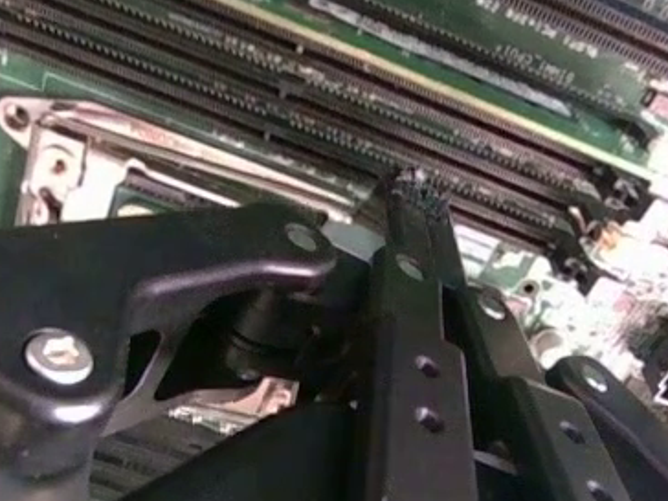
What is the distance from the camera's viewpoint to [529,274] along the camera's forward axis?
176 mm

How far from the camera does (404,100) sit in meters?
0.15

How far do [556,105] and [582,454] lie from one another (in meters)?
0.07

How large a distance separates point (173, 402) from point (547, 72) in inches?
4.04

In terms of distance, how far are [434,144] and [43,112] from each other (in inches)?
3.38

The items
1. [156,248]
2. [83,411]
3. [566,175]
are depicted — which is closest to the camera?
[83,411]

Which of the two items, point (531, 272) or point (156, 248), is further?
point (531, 272)

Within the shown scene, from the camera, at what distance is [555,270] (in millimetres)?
161

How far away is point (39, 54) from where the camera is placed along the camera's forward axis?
0.15 m

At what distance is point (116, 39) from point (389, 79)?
0.185 ft

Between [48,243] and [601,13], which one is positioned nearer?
[48,243]

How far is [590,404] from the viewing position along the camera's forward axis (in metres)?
0.11

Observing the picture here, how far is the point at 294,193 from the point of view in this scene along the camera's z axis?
0.550 feet

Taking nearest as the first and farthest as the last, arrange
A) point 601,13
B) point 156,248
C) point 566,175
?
point 156,248 → point 601,13 → point 566,175

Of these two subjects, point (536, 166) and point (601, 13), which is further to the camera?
point (536, 166)

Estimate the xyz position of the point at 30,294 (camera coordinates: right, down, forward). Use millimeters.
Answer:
(-32, 5, 77)

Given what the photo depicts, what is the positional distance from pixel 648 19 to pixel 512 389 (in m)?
0.09

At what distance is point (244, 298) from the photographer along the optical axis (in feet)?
0.35

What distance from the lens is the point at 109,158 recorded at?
0.526 feet

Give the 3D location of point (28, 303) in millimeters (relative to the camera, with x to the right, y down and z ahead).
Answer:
(-32, 6, 76)

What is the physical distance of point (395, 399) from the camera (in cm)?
8.3

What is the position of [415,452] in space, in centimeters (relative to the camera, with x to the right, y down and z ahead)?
(0.9, 2.1, 7.6)

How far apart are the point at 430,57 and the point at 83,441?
0.09 metres
